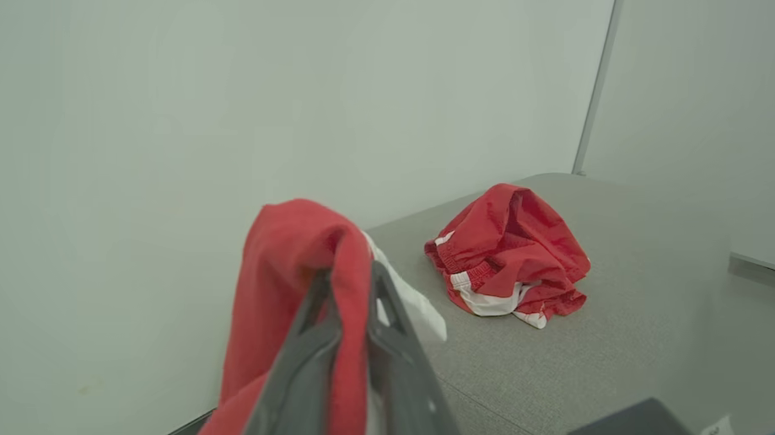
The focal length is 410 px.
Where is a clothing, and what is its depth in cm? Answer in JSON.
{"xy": [509, 259], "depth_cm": 50.6}
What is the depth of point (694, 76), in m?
1.26
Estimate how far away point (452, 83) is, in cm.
94.1
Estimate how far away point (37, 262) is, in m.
0.48
